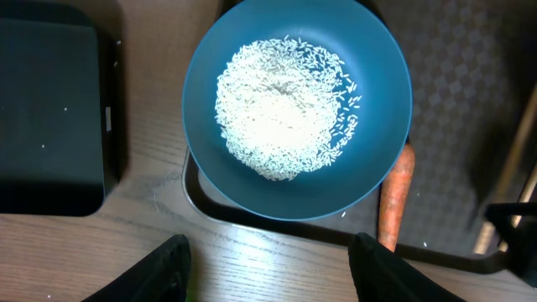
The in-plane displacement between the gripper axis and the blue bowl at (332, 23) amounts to 5.8 centimetres right and 6.8 centimetres up.
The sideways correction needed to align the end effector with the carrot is 13.1 centimetres right.
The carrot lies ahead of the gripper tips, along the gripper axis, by 16.8 centimetres.
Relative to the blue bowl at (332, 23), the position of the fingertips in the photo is lower.
